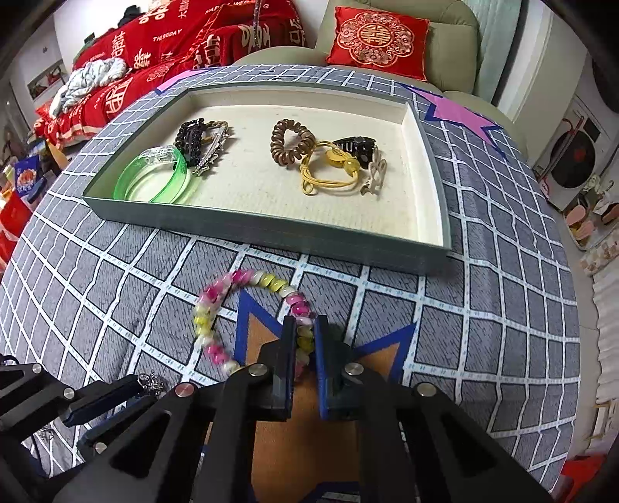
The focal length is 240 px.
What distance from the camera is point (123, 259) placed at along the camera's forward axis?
5.83 inches

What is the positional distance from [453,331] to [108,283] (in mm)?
252

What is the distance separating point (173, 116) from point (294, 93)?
15.6cm

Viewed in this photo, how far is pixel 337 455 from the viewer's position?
3.79 inches

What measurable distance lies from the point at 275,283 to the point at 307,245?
29mm

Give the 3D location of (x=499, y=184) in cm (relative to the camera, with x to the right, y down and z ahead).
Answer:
(24.3, -9.9, 20.6)

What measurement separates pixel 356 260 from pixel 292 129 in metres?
0.142

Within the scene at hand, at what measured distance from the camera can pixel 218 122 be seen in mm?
216

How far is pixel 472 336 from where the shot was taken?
4.94 inches

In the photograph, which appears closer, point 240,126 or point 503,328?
point 503,328

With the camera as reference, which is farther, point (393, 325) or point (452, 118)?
point (452, 118)

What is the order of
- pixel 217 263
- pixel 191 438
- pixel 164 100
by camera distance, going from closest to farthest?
pixel 191 438
pixel 217 263
pixel 164 100

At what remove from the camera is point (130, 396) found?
0.098 metres

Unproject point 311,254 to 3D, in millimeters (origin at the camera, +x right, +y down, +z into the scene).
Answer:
(5, -7, 149)

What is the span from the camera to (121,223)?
167 millimetres

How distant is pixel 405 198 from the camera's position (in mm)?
176

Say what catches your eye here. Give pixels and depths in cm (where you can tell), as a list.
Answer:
- bead bracelet (247,313)
- tablecloth (483,348): 12.0 cm
- tray (270,241): 14.5 cm

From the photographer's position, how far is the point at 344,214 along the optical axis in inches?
6.52
